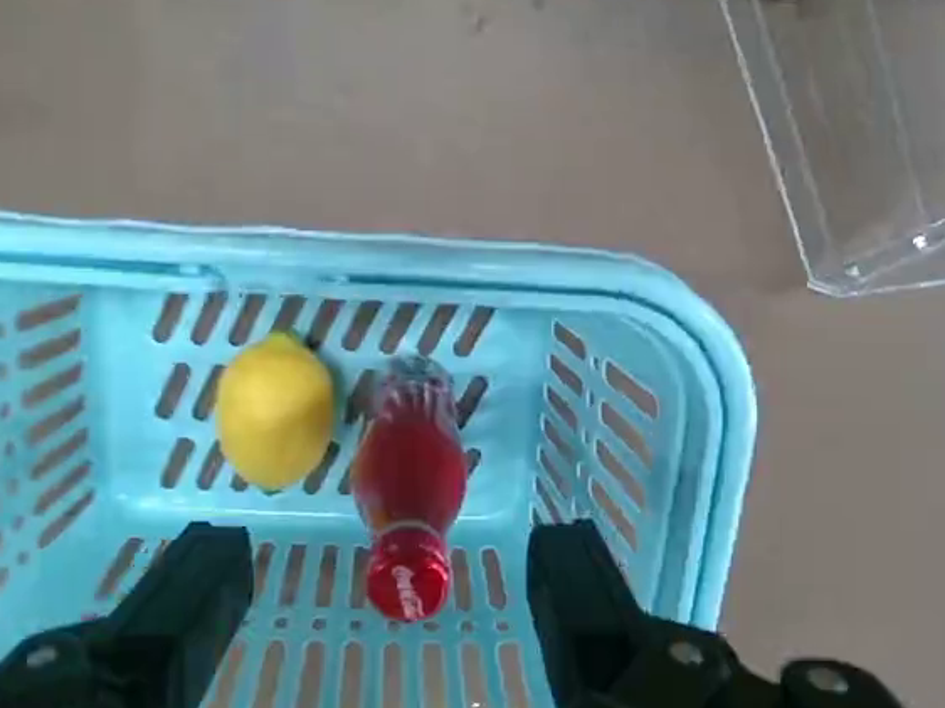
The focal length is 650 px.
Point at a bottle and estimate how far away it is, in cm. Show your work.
Position in the image: (409, 468)
Edges: (352, 479), (463, 497)
Size in pixels = √((463 - 352)² + (497 - 479)²) = 112 px
True size ≈ 4.7 cm
Depth = focal length · true size / size in pixels = 650 · 4.7 / 112 = 27.3 cm
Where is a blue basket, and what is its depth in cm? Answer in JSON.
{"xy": [63, 348], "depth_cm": 33.6}
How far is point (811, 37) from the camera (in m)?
0.351
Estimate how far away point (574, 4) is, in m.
0.342
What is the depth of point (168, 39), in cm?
33.7
